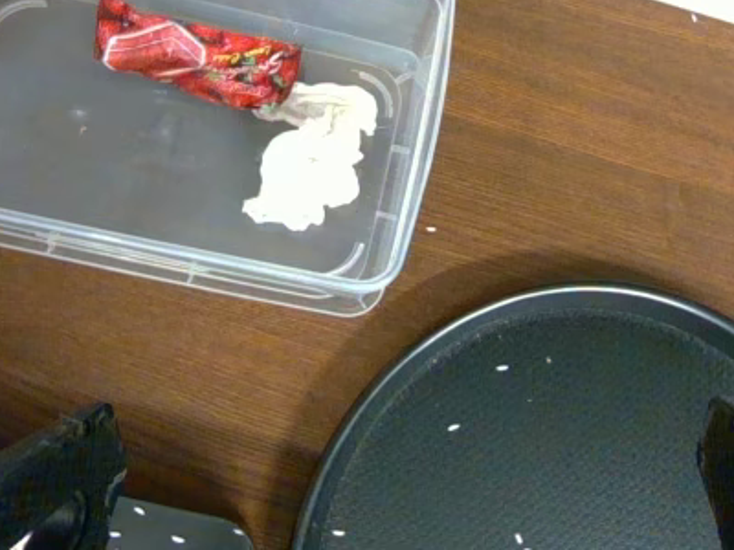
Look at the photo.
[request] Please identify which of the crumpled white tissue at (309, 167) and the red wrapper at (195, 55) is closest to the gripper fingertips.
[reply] crumpled white tissue
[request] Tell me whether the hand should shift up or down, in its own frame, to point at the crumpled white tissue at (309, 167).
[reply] down
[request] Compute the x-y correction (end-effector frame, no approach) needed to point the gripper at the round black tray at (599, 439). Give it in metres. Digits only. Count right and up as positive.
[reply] [0.112, -0.209]
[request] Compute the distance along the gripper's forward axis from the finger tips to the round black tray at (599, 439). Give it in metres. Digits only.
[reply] 0.198
